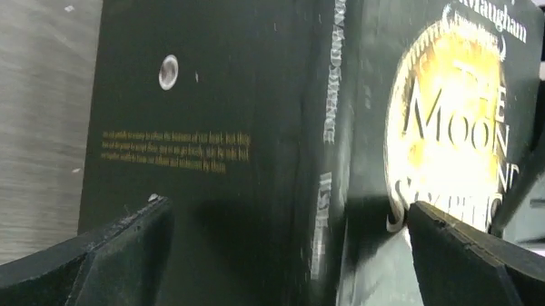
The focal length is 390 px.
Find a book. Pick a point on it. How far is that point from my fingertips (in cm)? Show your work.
Where the fingertips would meet: pixel (289, 205), depth: about 14.9 cm
Book: pixel (286, 46), depth: about 12.5 cm
Ahead = object depth - fingertip depth = 12.5 - 14.9 = -2.4 cm
Right of the fingertips: about -0.1 cm
Down from the fingertips: about -5.3 cm
Total distance = sqrt(ahead^2 + right^2 + down^2) = sqrt((-2.4)^2 + (-0.1)^2 + (-5.3)^2) = 5.8 cm
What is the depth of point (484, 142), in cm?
18.1
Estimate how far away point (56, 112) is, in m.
0.236
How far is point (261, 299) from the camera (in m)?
0.122
